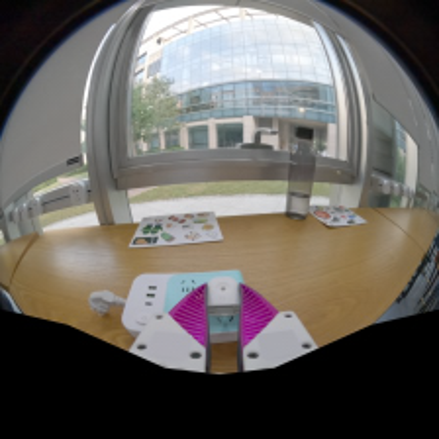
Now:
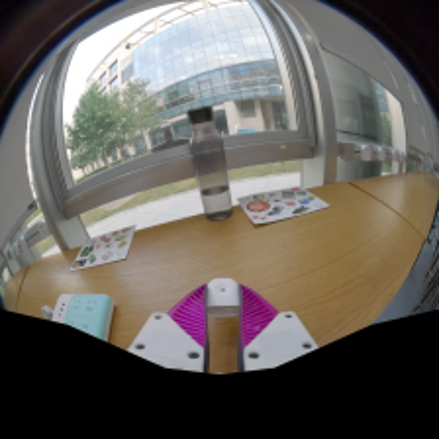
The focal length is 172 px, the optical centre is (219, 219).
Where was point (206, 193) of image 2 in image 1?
[293, 195]
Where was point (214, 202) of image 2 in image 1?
[296, 204]
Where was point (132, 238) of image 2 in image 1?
[217, 222]
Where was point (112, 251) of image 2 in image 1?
[198, 232]
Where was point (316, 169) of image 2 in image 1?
[353, 194]
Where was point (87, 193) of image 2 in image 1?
[160, 167]
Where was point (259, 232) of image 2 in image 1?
[332, 232]
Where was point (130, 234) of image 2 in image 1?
[212, 219]
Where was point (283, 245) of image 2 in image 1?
[350, 242]
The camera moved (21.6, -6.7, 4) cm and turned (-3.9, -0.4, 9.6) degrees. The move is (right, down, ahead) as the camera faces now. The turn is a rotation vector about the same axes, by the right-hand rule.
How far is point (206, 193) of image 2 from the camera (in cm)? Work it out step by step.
Match in image 1: (293, 195)
Lens distortion: too large to triangulate
Depth ≈ 37.4 cm
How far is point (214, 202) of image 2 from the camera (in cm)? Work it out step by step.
Match in image 1: (296, 204)
Lens distortion: too large to triangulate
Depth ≈ 38.0 cm
